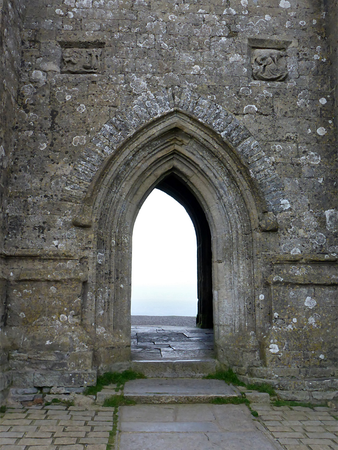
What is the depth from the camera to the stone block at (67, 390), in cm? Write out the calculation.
Edges: (49, 390), (83, 390)
Actual size across the line of sight ≈ 36.4 cm
Size in the image = 83 − 49 = 34 px
Focal length ≈ 370 px
Distance from the camera = focal length × actual size ÷ size in the image = 370 × 36.4 ÷ 34 = 396.1 cm
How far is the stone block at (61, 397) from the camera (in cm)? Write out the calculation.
Edges: (44, 397), (73, 397)
Actual size across the line of sight ≈ 31.1 cm
Size in the image = 73 − 44 = 29 px
Distance from the camera = focal length × actual size ÷ size in the image = 370 × 31.1 ÷ 29 = 396.8 cm
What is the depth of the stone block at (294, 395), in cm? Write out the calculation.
Edges: (277, 396), (309, 396)
Actual size across the line of sight ≈ 35.7 cm
Size in the image = 309 − 277 = 32 px
Distance from the camera = focal length × actual size ÷ size in the image = 370 × 35.7 ÷ 32 = 412.8 cm
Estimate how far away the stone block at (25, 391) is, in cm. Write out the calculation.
Edges: (9, 391), (37, 390)
Actual size across the line of sight ≈ 29.2 cm
Size in the image = √((37 − 9)² + (391 − 390)²) = 28 px
Distance from the camera = focal length × actual size ÷ size in the image = 370 × 29.2 ÷ 28 = 385.9 cm
